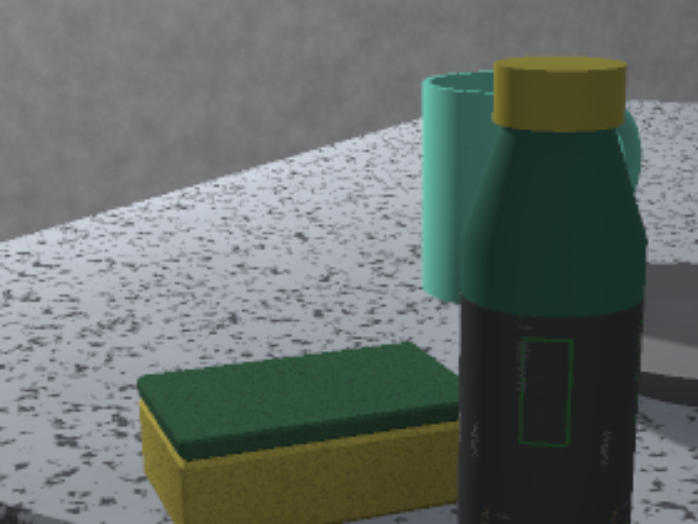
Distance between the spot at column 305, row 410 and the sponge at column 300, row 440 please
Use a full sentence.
Measured point to point, the spot at column 305, row 410 and the sponge at column 300, row 440 are 0.012 metres apart.
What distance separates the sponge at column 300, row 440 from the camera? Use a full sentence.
The z-distance from the camera to the sponge at column 300, row 440 is 0.367 metres.
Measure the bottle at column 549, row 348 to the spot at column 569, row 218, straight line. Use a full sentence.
Between the bottle at column 549, row 348 and the spot at column 569, row 218, the distance is 0.029 metres.
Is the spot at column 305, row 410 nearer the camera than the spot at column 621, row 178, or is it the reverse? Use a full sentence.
When the spot at column 305, row 410 and the spot at column 621, row 178 are compared by distance to the camera, the closer is the spot at column 621, row 178.
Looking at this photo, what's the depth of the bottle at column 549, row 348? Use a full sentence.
In this image, the depth of the bottle at column 549, row 348 is roughly 0.304 metres.
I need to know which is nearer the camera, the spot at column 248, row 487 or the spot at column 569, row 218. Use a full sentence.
From the camera's viewpoint, the closer of the spot at column 248, row 487 and the spot at column 569, row 218 is the spot at column 569, row 218.
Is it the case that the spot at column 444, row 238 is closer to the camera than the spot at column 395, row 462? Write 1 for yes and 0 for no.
0
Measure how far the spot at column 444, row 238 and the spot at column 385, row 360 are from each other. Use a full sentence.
As the crow flies, the spot at column 444, row 238 to the spot at column 385, row 360 is 0.181 metres.
